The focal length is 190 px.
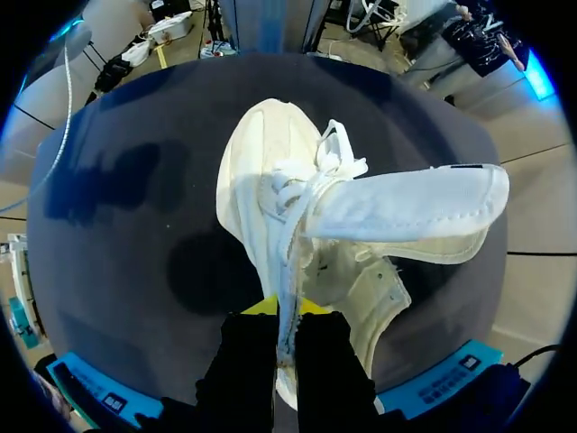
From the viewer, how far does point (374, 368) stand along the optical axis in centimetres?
22.5

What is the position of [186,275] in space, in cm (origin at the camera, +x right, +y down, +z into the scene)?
(-12.5, 6.8, 20.7)

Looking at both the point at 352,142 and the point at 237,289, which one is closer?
the point at 237,289

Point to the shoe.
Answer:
[262, 172]

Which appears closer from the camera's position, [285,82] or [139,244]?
[139,244]

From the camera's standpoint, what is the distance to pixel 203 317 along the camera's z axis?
0.21 metres

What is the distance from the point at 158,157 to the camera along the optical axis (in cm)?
21.1

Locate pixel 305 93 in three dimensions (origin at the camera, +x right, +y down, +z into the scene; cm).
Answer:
(2.7, -19.1, 23.9)

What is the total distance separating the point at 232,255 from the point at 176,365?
0.21m

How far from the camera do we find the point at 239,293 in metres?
0.21

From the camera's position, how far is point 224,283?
21.2 cm

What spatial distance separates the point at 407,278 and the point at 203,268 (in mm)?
286

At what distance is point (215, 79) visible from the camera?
227 millimetres

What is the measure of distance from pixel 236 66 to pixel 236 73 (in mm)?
21

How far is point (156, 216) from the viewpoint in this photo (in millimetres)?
207

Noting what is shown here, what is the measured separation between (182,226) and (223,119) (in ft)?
0.50

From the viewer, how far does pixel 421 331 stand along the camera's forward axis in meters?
0.24
